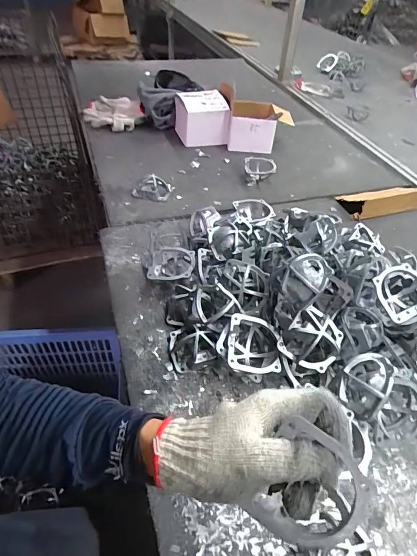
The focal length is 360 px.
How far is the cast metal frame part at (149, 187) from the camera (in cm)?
84.9
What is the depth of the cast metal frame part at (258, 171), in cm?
93.1
